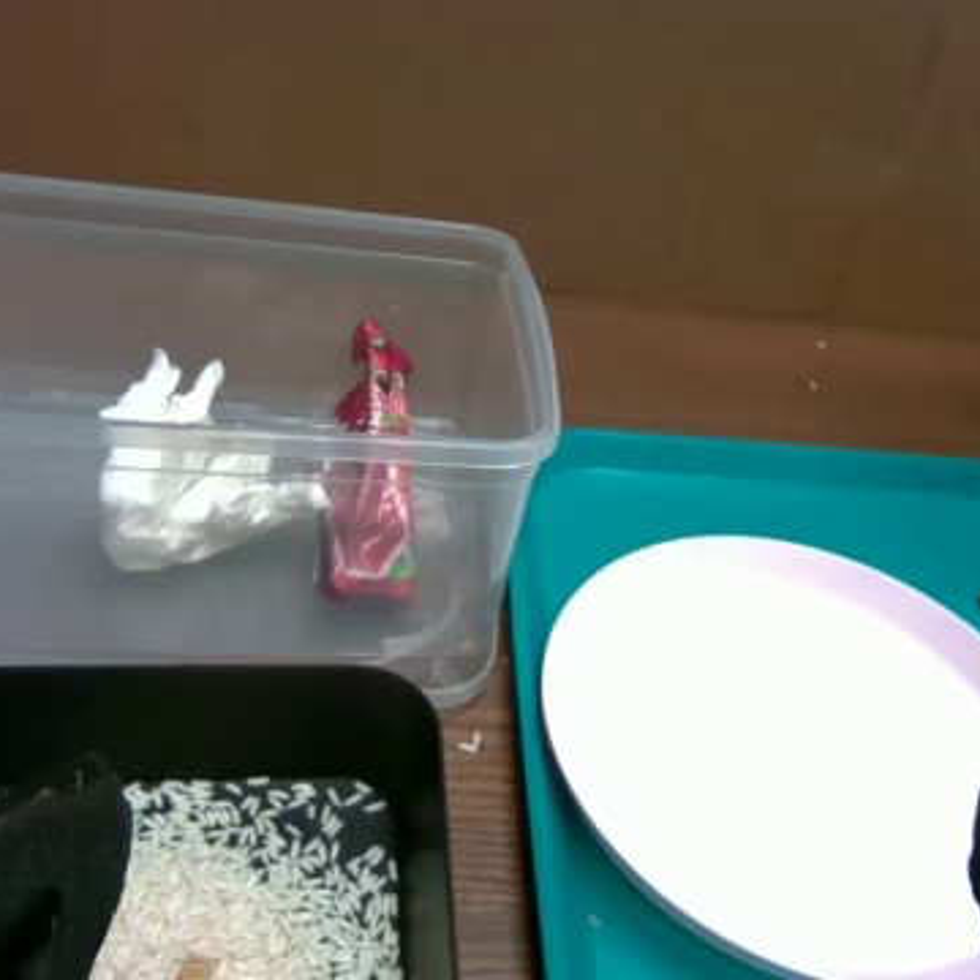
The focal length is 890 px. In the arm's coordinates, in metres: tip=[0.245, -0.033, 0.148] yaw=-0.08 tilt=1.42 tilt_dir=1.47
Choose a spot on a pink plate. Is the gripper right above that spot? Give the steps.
Pink plate: pixel (790, 717)
Spot straight below the gripper: below the picture
Offset right in the picture ~ 0.112 m
Offset up in the picture ~ 0.156 m
Picture right, in the arm's axes = (cos(yaw), sin(yaw)) = (cos(-0.08), sin(-0.08)) = (0.997, -0.080)
Picture up, in the arm's axes = (-sin(yaw), cos(yaw)) = (0.080, 0.997)
Move = offset right * picture right + offset up * picture up = 0.112 * (0.997, -0.080) + 0.156 * (0.080, 0.997) = (0.124, 0.147) m
New position = tip + move = (0.245, -0.033) + (0.124, 0.147) = (0.369, 0.114) m
Distance to move = sqrt(0.124**2 + 0.147**2) = 0.192 m
Lined up (within 0.02 m)? 0.192 >= 0.02, so no
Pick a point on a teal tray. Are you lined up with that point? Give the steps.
Teal tray: pixel (948, 521)
Spot straight below the gripper: below the picture
Offset right in the picture ~ 0.228 m
Offset up in the picture ~ 0.302 m
Picture right, in the arm's axes = (cos(yaw), sin(yaw)) = (cos(-0.08), sin(-0.08)) = (0.997, -0.080)
Picture up, in the arm's axes = (-sin(yaw), cos(yaw)) = (0.080, 0.997)
Move = offset right * picture right + offset up * picture up = 0.228 * (0.997, -0.080) + 0.302 * (0.080, 0.997) = (0.251, 0.283) m
New position = tip + move = (0.245, -0.033) + (0.251, 0.283) = (0.496, 0.250) m
Distance to move = sqrt(0.251**2 + 0.283**2) = 0.378 m
Lined up (within 0.02 m)? 0.378 >= 0.02, so no
